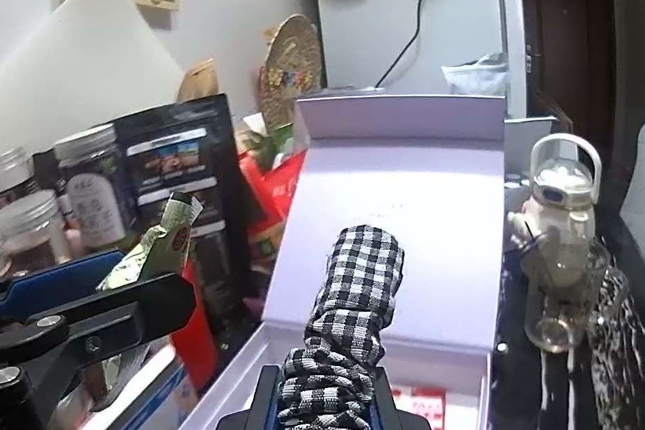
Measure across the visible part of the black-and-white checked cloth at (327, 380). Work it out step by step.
Actual size ≈ 2.3 cm
Edge pixels: (283, 374), (372, 386)
Size in the image = √((372 - 283)² + (386 - 374)²) = 90 px
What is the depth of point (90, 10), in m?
0.429
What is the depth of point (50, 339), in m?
0.085
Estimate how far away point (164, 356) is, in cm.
33.5
